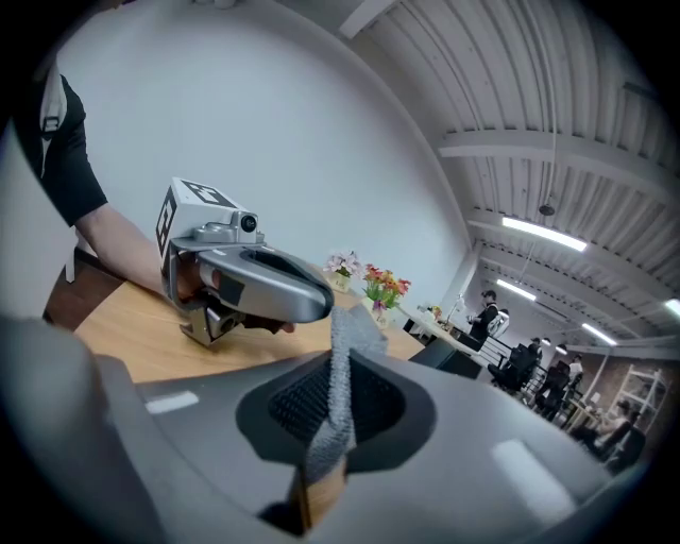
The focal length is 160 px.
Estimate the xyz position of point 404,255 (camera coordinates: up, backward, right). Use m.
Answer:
(0.214, -2.018, 0.832)

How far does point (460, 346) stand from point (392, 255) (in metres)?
1.231

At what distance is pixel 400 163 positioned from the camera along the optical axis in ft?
4.874

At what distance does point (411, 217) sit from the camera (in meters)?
1.842

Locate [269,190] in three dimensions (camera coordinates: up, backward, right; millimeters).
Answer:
(591, -1039, -520)

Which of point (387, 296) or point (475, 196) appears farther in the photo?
point (475, 196)

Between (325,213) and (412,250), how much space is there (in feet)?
4.475

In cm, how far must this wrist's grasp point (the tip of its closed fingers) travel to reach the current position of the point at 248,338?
15.7

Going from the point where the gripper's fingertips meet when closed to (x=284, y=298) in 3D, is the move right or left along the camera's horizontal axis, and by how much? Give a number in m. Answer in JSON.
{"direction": "left", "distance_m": 0.028}

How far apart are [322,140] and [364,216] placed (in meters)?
0.772

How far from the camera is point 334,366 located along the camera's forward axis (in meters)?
0.090

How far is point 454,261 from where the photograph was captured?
115.96 inches

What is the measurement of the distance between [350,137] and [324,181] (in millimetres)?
481

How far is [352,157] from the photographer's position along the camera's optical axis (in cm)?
123.7

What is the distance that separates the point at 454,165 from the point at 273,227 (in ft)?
8.350

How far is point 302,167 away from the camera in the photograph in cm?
108.7

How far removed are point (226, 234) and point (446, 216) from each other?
2.906m

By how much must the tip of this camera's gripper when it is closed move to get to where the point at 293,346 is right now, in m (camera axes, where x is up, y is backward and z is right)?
(-0.066, -0.128, -0.067)

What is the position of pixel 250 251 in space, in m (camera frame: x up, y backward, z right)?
(0.019, -0.133, -0.082)

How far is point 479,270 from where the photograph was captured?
393.7 centimetres

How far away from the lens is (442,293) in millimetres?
3166

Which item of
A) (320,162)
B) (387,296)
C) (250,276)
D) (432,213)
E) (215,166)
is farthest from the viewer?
(432,213)

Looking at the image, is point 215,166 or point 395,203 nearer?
point 215,166

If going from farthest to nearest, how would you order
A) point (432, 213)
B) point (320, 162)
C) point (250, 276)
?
point (432, 213) > point (320, 162) > point (250, 276)

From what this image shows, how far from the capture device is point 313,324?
1.110 ft

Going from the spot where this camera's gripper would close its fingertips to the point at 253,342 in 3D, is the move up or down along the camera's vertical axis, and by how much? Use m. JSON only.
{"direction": "down", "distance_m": 0.045}

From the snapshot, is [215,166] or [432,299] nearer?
[215,166]
